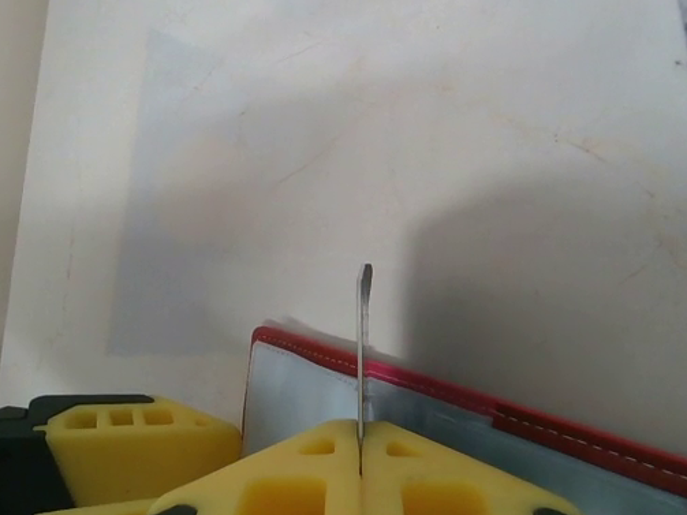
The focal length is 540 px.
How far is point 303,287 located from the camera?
18.0cm

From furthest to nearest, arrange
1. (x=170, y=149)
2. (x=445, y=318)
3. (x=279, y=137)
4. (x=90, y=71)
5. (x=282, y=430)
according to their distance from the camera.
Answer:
(x=90, y=71)
(x=170, y=149)
(x=279, y=137)
(x=282, y=430)
(x=445, y=318)

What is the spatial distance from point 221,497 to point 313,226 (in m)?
0.120

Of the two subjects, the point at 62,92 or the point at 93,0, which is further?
the point at 62,92

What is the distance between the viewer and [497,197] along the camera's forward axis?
0.416 feet

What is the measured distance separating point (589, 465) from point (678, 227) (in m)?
0.049

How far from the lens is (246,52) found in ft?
0.743

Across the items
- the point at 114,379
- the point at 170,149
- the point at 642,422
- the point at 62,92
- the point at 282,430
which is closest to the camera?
the point at 642,422

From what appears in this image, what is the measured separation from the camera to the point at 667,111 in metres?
0.100

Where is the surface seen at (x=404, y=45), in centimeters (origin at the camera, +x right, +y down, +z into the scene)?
(1.8, -6.2, 15.6)

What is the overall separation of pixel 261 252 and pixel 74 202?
268 mm

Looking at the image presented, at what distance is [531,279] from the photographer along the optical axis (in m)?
0.118

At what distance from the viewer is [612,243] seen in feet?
0.346

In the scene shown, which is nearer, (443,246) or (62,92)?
(443,246)

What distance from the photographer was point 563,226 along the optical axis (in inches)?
4.48

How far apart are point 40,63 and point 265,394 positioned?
57.0 cm

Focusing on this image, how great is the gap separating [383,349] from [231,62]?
0.153m

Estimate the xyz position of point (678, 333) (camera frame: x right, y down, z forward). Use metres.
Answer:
(0.061, 0.014, 0.095)

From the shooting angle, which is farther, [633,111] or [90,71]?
[90,71]

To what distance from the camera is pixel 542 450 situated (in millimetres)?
111

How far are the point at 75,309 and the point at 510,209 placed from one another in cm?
33.6

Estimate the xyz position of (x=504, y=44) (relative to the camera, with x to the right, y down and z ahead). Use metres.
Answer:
(0.040, -0.052, 0.130)

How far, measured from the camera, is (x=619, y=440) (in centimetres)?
10.0
